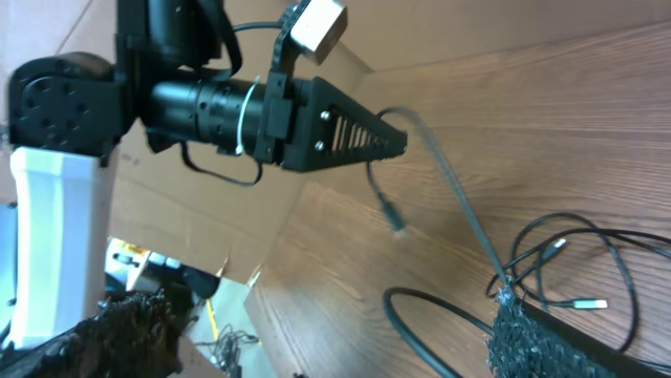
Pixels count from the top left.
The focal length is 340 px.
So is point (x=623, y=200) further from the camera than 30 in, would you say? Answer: no
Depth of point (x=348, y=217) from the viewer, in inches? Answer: Looks like 31 in.
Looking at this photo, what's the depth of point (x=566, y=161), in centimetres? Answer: Depth: 46 cm.
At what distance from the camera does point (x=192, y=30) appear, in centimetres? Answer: Around 24 cm.
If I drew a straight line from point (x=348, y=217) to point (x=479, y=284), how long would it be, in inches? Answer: I get 15 in.
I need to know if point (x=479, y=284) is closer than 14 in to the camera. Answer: no
